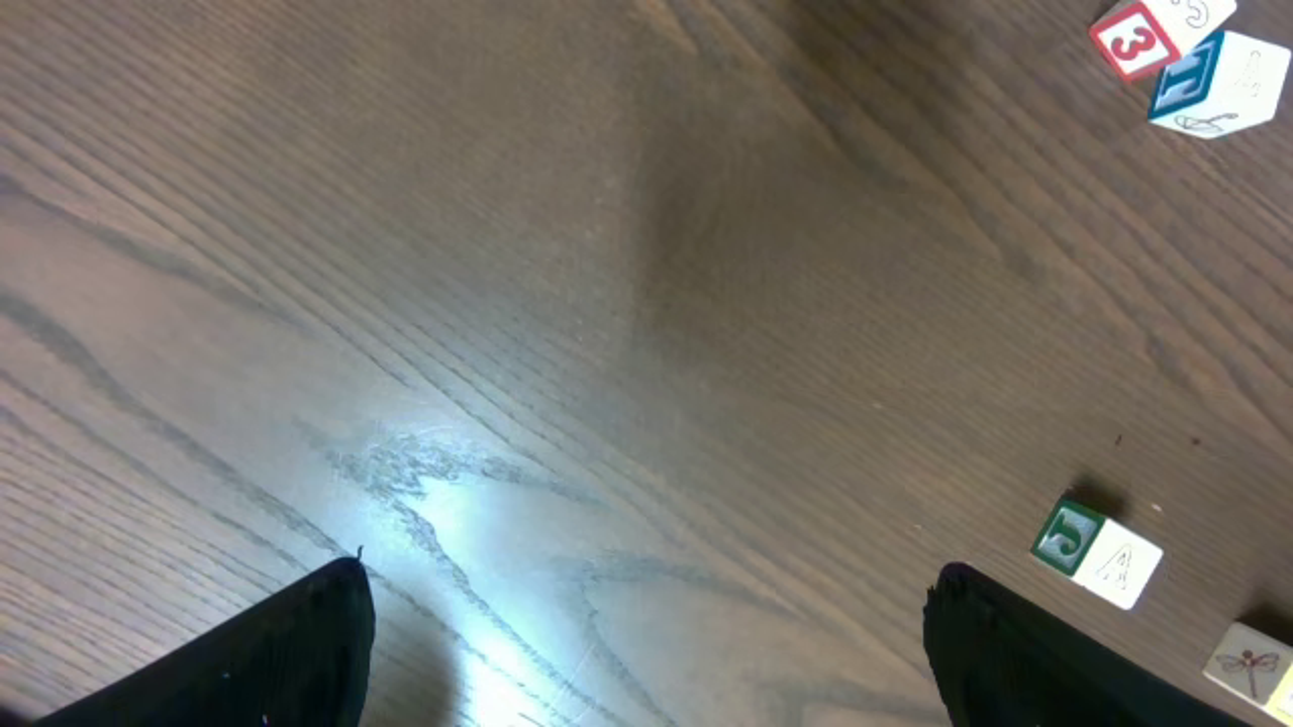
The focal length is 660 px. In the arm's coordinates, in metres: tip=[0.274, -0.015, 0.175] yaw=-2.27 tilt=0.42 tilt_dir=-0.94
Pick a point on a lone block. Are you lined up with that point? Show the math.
Lone block: at (1093, 550)
Spot straight below the gripper: (603, 421)
Gap right in the image ≈ 0.201 m
Gap up in the image ≈ -0.051 m
Image right, in the arm's axes = (cos(yaw), sin(yaw)) = (cos(-2.27), sin(-2.27)) = (-0.644, -0.765)
Image up, in the arm's axes = (-sin(yaw), cos(yaw)) = (0.765, -0.644)
Move = gap right × image right + gap up × image up = 0.201 × (-0.644, -0.765) + (-0.051) × (0.765, -0.644) = (-0.168, -0.121) m
New position = tip + move = (0.274, -0.015) + (-0.168, -0.121) = (0.106, -0.136) m
Distance to move = √((-0.168)² + (-0.121)²) = 0.207 m
Lined up (within 0.02 m)? 0.207 ≥ 0.02, so no
